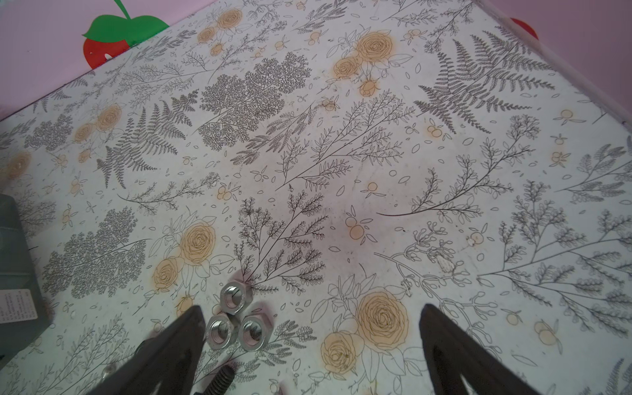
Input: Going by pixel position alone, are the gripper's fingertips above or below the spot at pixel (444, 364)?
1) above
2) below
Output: 1
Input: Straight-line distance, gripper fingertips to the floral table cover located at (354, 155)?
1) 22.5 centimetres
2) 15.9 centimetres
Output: 2
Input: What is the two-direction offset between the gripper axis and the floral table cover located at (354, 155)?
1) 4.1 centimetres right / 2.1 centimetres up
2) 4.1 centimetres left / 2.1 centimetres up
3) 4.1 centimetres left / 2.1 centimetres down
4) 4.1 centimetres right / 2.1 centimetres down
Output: 1
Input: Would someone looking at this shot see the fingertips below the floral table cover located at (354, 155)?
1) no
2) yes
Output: 2
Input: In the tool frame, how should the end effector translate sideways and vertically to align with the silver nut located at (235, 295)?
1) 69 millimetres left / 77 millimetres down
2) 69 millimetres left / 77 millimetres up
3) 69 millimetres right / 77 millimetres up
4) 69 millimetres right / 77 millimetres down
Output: 1
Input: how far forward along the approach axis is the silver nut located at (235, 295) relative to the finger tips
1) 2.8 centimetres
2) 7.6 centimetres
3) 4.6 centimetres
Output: 2
